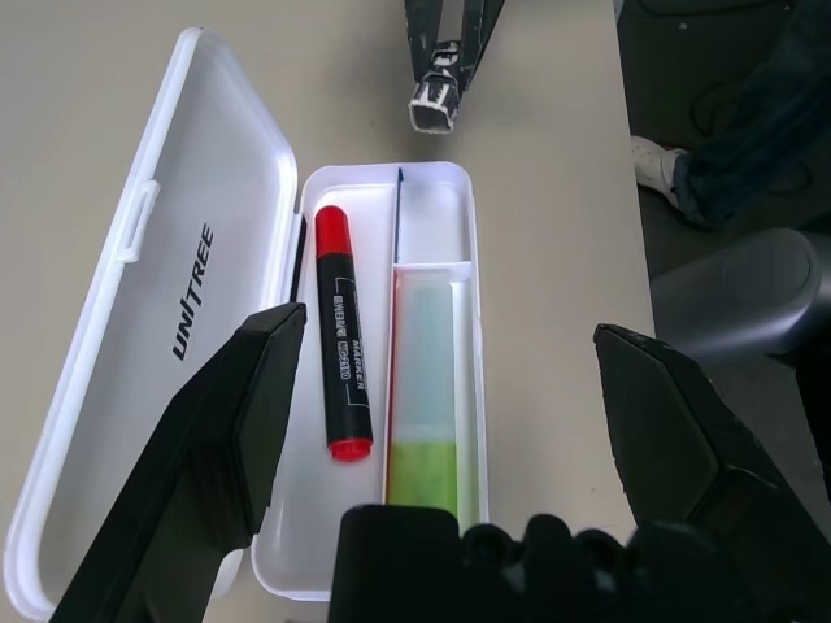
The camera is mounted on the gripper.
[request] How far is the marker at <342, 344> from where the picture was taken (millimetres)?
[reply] 216
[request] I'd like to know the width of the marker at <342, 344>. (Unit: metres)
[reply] 0.017
